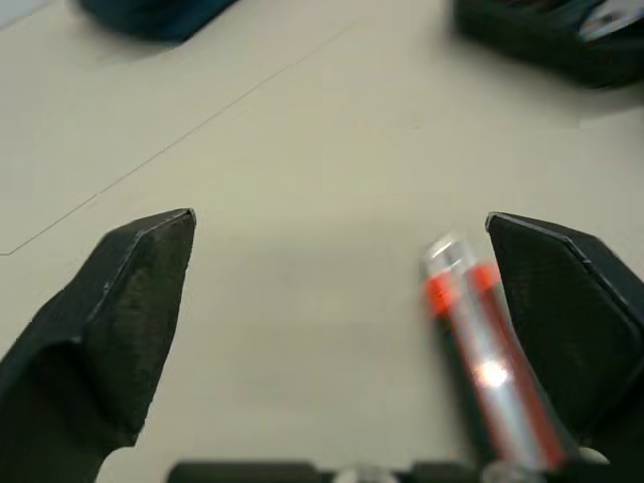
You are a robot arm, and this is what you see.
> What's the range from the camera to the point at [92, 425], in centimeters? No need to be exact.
Approx. 6 cm
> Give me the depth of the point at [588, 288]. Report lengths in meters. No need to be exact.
Approx. 0.06 m
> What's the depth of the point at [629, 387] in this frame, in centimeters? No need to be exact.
Approx. 6 cm
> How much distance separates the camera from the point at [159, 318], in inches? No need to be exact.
Approx. 3 in
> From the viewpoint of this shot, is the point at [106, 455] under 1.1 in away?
No
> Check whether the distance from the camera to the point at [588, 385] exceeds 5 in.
No
